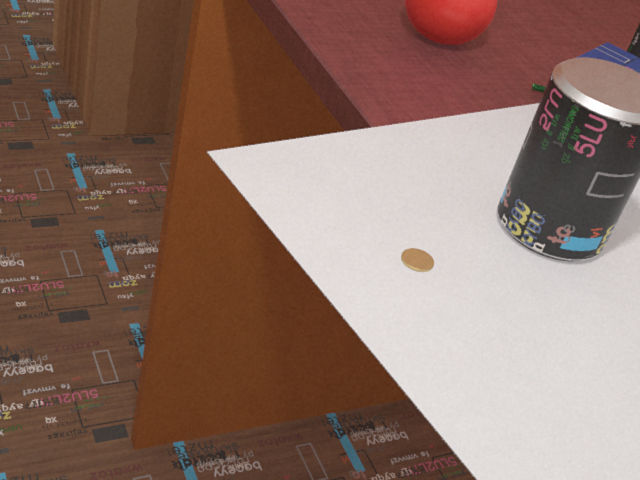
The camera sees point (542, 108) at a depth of 22.3 inches.
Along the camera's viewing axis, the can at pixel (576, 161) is 21.8 inches out.
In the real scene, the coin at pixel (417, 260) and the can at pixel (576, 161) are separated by 4.3 inches, point to point.
